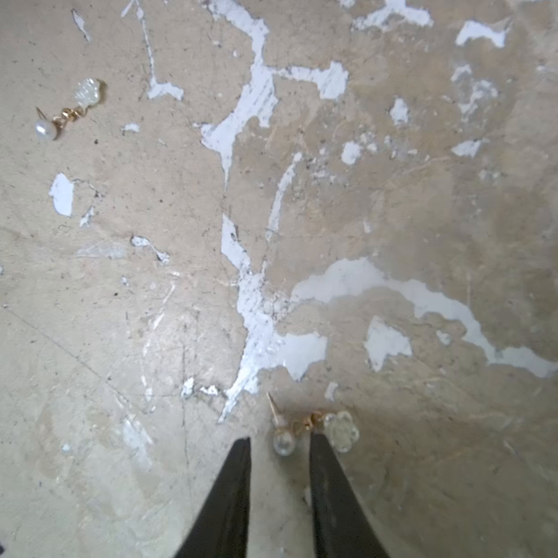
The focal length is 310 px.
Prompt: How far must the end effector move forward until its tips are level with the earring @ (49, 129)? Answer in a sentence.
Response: In the gripper's forward direction, the gap from the tips to the earring @ (49, 129) measures 8.1 centimetres.

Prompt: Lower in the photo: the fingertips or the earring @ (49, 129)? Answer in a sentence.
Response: In the photo, the fingertips appear lower than the earring @ (49, 129).

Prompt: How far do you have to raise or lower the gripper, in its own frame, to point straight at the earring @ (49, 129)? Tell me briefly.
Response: The gripper should go 8.1 centimetres up.

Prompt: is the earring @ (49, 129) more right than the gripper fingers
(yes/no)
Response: no

